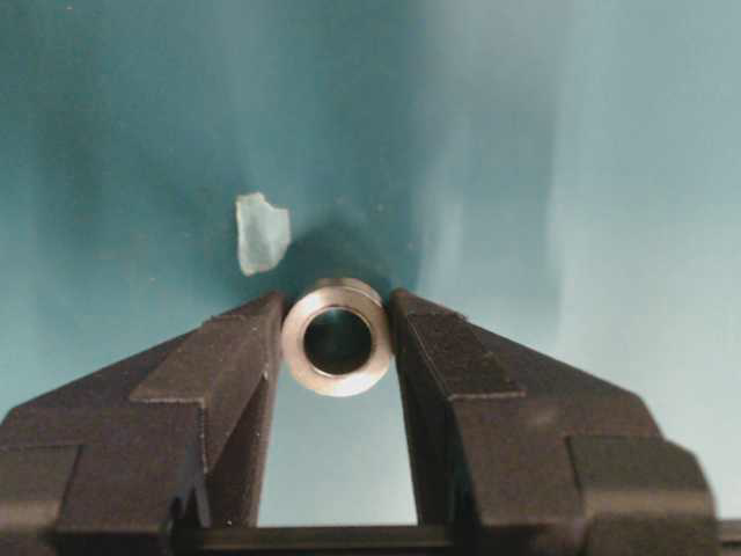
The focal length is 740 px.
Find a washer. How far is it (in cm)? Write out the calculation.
Location: (337, 336)
Edge pixels: (328, 279), (343, 397)
Apparent size = sqrt((343 - 328)^2 + (397 - 279)^2) = 119 px
Physical size: about 2.8 cm
Depth = focal length * physical size / apparent size = 740 * 2.8 / 119 = 17.4 cm
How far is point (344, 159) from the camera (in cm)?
17.9
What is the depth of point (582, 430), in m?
0.090
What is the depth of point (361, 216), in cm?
18.3
